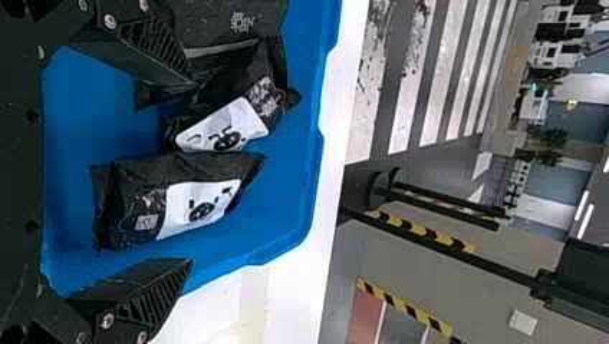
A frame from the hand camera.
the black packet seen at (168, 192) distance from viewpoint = 227 mm
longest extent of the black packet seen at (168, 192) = 115 mm
